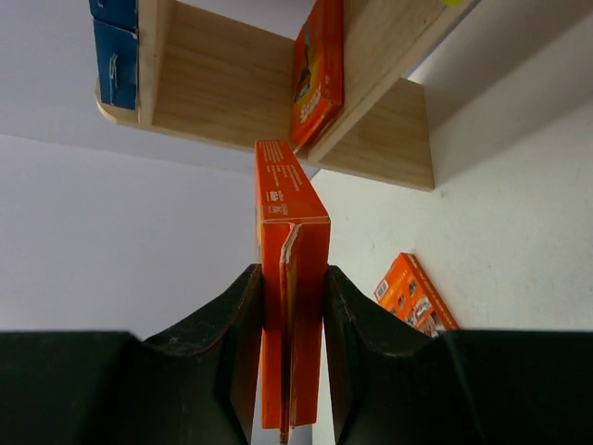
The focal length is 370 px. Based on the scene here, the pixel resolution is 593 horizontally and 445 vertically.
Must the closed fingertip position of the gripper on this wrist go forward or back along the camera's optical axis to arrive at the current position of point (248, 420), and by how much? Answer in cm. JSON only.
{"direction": "back", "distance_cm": 5.0}

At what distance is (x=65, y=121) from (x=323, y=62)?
2.159 feet

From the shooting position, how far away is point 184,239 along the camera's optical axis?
0.897m

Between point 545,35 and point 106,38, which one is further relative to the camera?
point 545,35

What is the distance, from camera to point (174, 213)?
91.0cm

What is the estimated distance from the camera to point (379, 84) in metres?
0.345

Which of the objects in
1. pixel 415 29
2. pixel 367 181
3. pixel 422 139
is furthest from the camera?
pixel 367 181

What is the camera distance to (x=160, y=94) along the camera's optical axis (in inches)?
17.24

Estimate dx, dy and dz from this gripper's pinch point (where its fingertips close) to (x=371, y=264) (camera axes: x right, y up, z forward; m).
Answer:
(0.148, -0.064, 0.546)

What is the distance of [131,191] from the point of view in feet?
2.910

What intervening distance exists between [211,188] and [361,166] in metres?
0.551

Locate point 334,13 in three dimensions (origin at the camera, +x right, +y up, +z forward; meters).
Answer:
(0.048, 0.255, 0.444)

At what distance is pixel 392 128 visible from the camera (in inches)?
22.26

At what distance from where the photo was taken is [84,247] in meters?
0.804

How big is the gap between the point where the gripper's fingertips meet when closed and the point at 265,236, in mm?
32

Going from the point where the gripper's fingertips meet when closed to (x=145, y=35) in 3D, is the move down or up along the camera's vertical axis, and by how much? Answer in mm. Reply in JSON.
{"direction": "up", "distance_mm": 173}

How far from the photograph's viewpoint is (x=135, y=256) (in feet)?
2.755

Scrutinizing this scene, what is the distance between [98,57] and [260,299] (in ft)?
1.006

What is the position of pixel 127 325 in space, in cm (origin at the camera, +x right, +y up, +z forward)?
(-36.2, -22.6, 78.4)

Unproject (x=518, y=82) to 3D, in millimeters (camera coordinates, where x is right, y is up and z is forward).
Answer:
(277, 171, 446)

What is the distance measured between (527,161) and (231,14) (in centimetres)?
47.7

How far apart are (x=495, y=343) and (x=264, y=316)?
0.105m

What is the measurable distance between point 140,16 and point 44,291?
683 millimetres

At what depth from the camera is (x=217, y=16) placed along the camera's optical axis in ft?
1.660

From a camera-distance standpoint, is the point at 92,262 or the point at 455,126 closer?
the point at 455,126

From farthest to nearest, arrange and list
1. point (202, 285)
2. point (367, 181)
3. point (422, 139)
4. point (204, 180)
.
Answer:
point (204, 180) → point (202, 285) → point (367, 181) → point (422, 139)

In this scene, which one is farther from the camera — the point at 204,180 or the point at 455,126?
the point at 204,180
